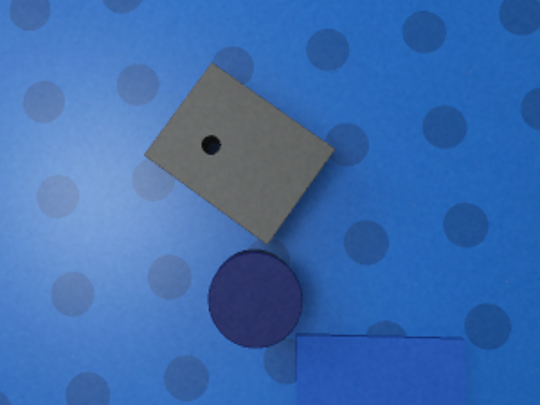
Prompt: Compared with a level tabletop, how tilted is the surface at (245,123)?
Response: 0 deg

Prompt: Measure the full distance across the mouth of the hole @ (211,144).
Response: 1 cm

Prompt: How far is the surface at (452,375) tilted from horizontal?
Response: 0 deg

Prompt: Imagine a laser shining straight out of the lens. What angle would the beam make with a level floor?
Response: 88 deg

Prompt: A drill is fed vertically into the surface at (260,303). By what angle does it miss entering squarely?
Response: 0 deg

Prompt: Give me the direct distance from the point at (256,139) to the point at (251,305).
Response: 8 cm

